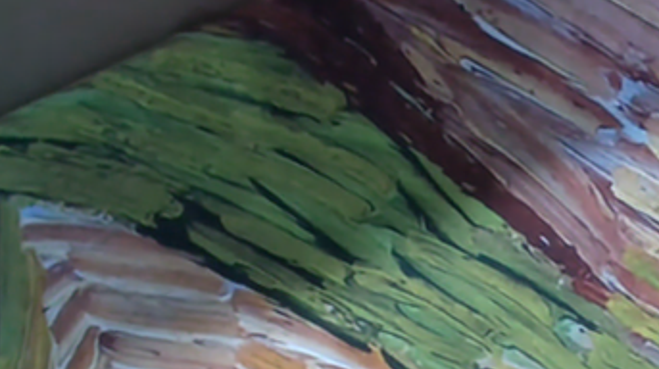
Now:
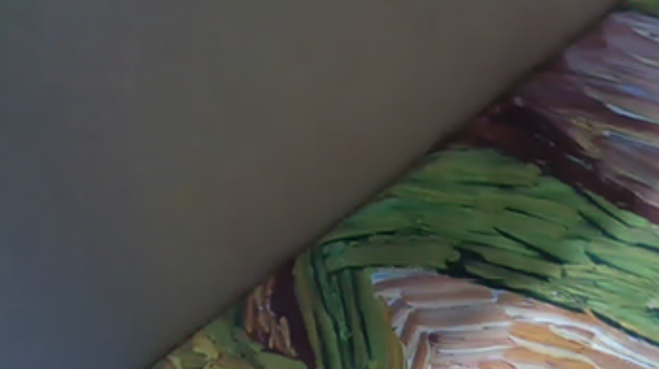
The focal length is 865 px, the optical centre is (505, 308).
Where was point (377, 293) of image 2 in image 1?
[27, 242]
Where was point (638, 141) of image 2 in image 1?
[515, 89]
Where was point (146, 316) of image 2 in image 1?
out of view
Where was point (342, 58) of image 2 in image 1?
out of view
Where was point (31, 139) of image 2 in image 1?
out of view
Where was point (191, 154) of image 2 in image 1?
out of view
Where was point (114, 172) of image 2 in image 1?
out of view
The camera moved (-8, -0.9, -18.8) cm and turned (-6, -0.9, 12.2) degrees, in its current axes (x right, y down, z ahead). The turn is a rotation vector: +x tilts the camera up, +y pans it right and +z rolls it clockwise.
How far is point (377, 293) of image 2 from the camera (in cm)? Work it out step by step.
In image 1: (27, 242)
Lens distortion: small
Corrected for the turn = (27, 242) rotated by (6, 0.9, -12.2) degrees = (28, 253)
Shift in x = 28 − 377 = -349 px
Pixels from centre = 28 − 505 = -477 px
Depth = (focal length × move right − pixels from centre × move ahead) / shift = (865 × (-8) − (-477) × (-18.8)) / (-349) = (-6920 − 8967.6) / (-349) = -15887.6 / (-349) = 45.5 cm
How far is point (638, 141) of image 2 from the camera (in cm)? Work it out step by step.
In image 1: (515, 89)
Lens distortion: small
Corrected for the turn = (515, 89) rotated by (6, 0.9, -12.2) degrees = (471, -8)
Shift in x = 471 − 638 = -167 px
Pixels from centre = 471 − 505 = -34 px
Depth = (focal length × move right − pixels from centre × move ahead) / shift = (865 × (-8) − (-34) × (-18.8)) / (-167) = (-6920 − 639.2) / (-167) = -7559.2 / (-167) = 45.3 cm
